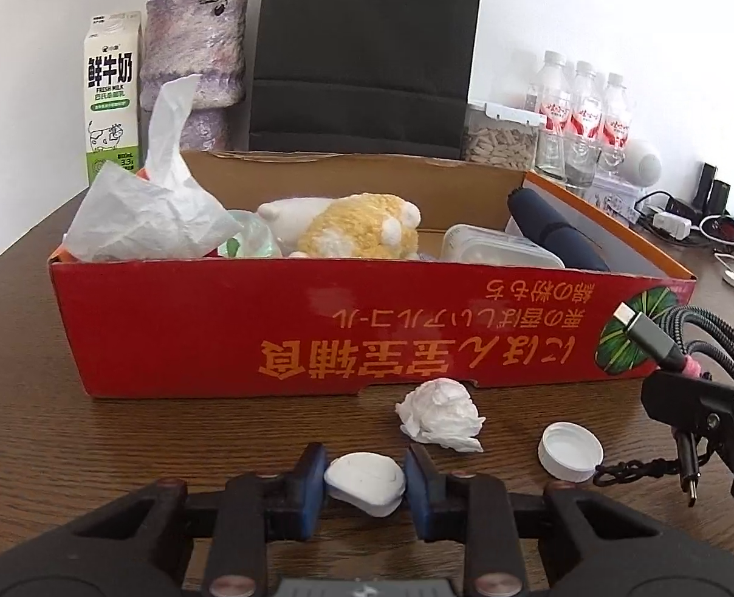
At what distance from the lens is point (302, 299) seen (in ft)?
0.580

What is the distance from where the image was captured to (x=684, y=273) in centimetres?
22.6

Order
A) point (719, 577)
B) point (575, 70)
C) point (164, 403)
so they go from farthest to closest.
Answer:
point (575, 70) > point (164, 403) > point (719, 577)

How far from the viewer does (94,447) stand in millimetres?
163

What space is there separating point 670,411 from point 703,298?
0.362 metres

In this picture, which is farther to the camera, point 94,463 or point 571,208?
point 571,208

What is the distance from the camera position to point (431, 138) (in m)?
0.536

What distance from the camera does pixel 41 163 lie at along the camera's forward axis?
57.1 cm

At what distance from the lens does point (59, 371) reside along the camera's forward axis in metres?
0.203

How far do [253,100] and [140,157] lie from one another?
0.177 meters

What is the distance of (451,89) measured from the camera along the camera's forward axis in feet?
1.657

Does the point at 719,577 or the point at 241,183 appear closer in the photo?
the point at 719,577

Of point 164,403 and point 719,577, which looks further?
point 164,403

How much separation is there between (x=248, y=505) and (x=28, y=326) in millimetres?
252

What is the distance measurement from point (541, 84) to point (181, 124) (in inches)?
23.62

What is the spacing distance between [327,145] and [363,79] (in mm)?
92

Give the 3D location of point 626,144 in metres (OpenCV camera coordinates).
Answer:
(0.428, -0.266, 0.637)

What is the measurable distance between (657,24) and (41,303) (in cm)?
93.5

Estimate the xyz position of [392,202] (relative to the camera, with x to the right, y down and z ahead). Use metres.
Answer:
(0.016, -0.062, 0.288)

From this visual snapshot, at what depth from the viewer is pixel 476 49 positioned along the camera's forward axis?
1.930 ft

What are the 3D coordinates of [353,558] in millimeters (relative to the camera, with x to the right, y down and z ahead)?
(-5, 88, 137)

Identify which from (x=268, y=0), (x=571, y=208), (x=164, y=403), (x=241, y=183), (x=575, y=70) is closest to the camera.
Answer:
(x=164, y=403)

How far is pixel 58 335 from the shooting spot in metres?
0.230
